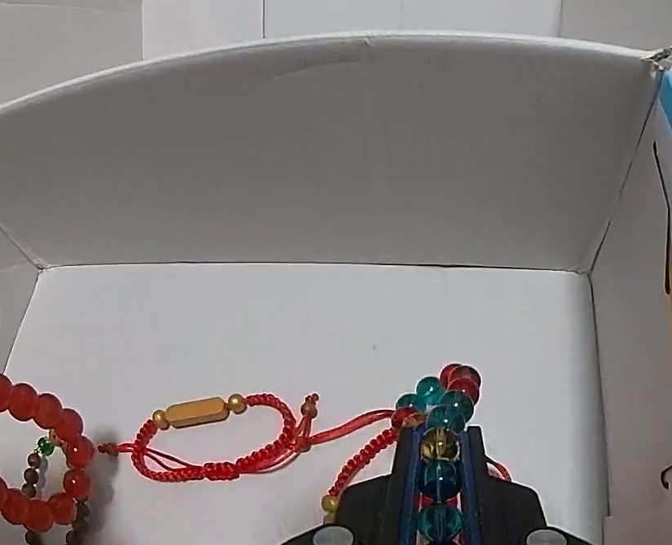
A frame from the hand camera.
lens-to-spot at (193, 473) distance: 0.19 m
the spot at (235, 53) range from camera: 0.15 m
the spot at (589, 361) depth estimate: 0.19 m
the spot at (47, 172) → the spot at (406, 484) length: 0.22 m
Euclidean the spot at (589, 361)–the spot at (397, 11): 0.28 m
the spot at (70, 507) distance to camera: 0.17 m
measured depth of the spot at (47, 172): 0.21 m
